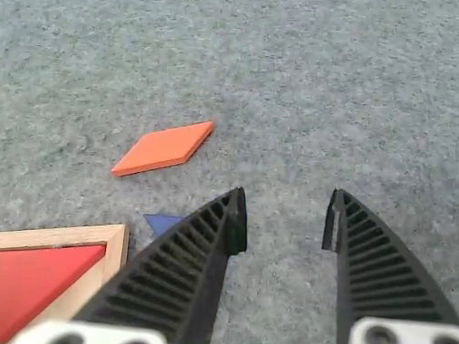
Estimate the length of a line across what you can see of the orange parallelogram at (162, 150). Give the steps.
True span ≈ 2.7 cm
Edge pixels: (159, 131), (166, 167)
Apparent span = √((166 - 159)² + (167 - 131)²) = 37 px
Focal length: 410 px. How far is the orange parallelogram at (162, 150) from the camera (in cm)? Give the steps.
Depth = focal length · true span / apparent span = 410 · 2.7 / 37 = 29.9 cm
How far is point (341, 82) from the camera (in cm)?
32.1
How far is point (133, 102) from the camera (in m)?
0.315
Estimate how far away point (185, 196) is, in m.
0.271
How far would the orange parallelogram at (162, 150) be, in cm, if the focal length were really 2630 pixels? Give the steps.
Depth = focal length · true span / apparent span = 2630 · 2.7 / 37 = 191.9 cm
